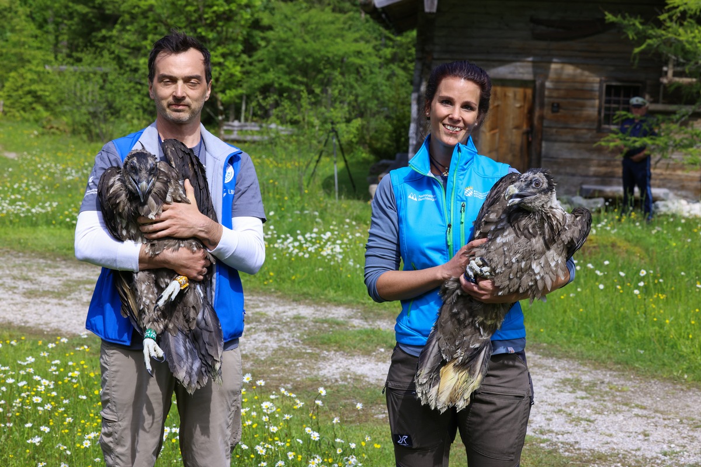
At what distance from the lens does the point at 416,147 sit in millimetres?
14320

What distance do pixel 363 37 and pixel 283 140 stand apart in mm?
20034

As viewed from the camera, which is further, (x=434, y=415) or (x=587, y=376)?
(x=587, y=376)

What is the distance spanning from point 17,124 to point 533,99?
22020 mm

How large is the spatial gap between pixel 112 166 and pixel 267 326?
509 centimetres

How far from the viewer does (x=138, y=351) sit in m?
2.79

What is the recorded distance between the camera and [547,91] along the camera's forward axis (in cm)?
1395

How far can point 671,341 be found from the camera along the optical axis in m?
6.77

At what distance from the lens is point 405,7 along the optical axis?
1455 centimetres

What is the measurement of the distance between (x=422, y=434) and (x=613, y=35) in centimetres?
1309

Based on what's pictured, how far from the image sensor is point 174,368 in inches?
104

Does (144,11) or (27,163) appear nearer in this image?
(27,163)

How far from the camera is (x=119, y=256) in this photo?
264 centimetres

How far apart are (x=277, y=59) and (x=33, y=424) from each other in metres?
25.1

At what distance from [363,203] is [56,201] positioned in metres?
6.21

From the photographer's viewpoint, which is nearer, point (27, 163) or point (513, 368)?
point (513, 368)

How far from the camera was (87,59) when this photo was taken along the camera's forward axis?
26.2 meters

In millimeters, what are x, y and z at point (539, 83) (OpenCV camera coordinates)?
(3915, -3104, 13859)

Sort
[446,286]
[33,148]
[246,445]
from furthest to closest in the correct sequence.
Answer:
[33,148] → [246,445] → [446,286]

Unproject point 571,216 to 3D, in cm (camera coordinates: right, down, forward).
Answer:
(86, -7, 262)

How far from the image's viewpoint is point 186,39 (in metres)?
2.90

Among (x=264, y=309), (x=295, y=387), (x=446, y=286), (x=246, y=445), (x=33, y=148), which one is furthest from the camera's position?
(x=33, y=148)

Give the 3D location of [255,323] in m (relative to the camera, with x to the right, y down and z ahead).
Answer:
(-1.10, 1.04, 7.76)
